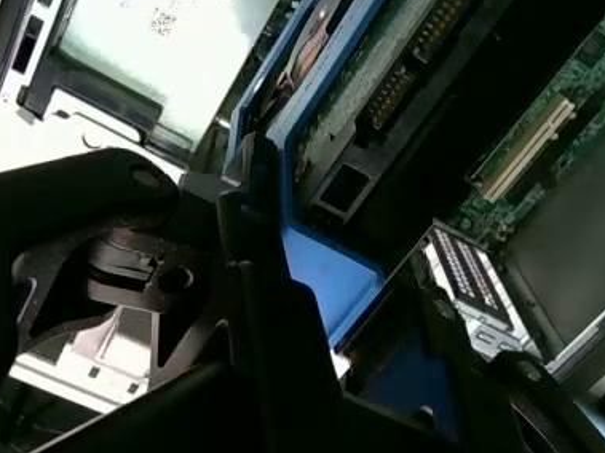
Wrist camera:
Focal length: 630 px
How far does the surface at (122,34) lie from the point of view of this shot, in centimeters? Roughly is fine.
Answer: 28
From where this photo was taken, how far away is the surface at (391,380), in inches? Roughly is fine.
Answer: 5
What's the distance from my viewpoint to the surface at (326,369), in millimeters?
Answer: 86
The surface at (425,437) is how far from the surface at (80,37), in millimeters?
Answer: 245
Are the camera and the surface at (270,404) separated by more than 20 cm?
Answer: nope
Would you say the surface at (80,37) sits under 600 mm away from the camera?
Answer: yep
